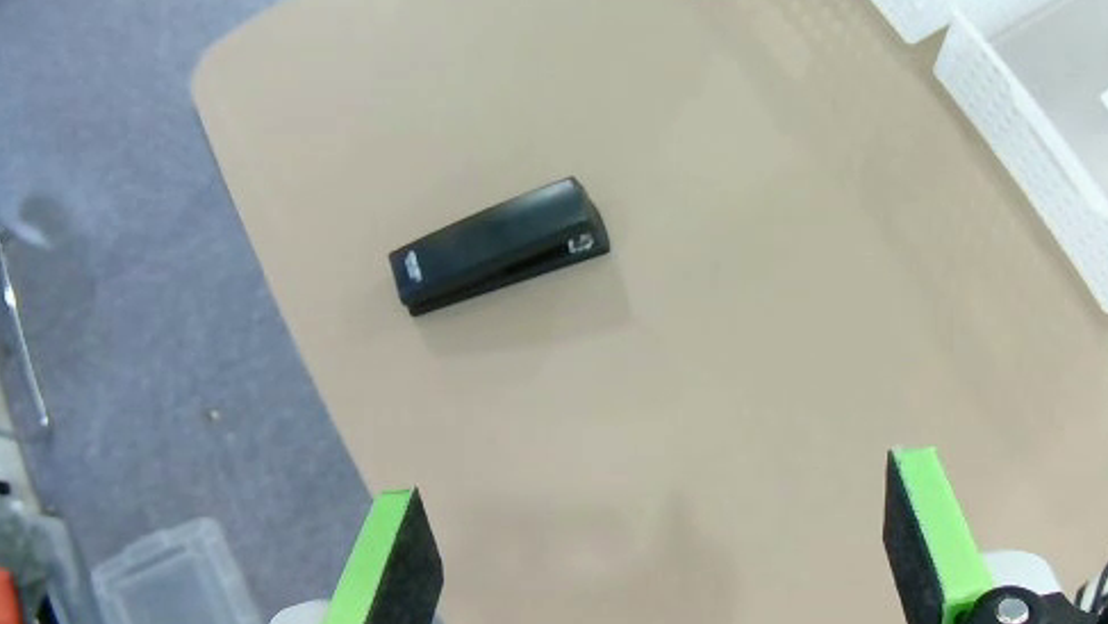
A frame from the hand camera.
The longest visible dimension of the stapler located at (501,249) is 4.5 inches.
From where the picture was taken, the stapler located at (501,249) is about 16.9 inches away.
